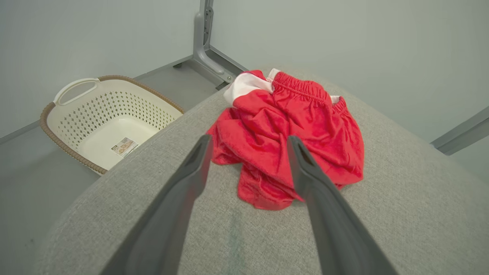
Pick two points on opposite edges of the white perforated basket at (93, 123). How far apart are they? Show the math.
True span ≈ 24.6 cm
Opposite edges: (61, 148), (144, 84)
Span in pixels = √((144 - 61)² + (148 - 84)²) = 105 px
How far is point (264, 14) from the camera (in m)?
0.660
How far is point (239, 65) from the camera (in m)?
0.848
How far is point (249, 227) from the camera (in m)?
0.173
